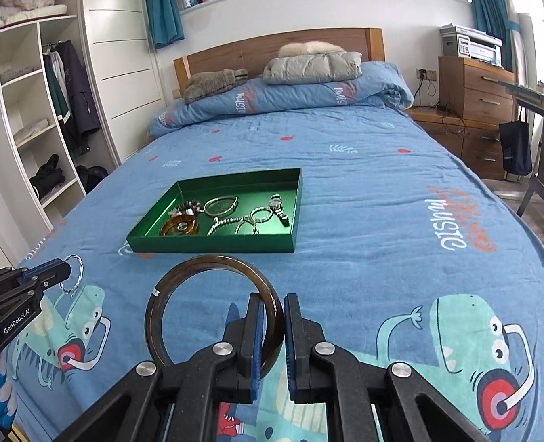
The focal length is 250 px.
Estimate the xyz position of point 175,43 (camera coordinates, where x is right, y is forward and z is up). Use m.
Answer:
(-0.790, 1.548, 1.471)

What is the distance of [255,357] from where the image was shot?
72 millimetres

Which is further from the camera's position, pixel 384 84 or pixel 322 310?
pixel 384 84

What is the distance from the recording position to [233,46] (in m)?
1.501

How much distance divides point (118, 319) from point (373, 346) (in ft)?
1.117

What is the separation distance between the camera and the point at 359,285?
0.283 meters

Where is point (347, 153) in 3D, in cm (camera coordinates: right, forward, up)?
(20.9, 65.4, 19.0)

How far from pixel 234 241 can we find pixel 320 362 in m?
0.296

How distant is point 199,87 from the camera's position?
1304 mm

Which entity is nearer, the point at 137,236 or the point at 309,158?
the point at 137,236

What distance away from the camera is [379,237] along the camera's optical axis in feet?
1.140

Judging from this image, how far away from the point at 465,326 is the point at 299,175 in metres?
0.379

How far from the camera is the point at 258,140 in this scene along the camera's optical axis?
859 mm

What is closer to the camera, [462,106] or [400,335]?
[400,335]

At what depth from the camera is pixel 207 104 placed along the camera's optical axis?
1323 mm

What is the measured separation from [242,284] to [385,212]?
26.5 cm

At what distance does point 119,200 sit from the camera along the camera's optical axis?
0.659 metres

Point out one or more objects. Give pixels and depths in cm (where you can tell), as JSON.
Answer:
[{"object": "smooth round resin bangle", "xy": [203, 263]}, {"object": "wooden headboard", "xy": [267, 46], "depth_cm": 146.9}]
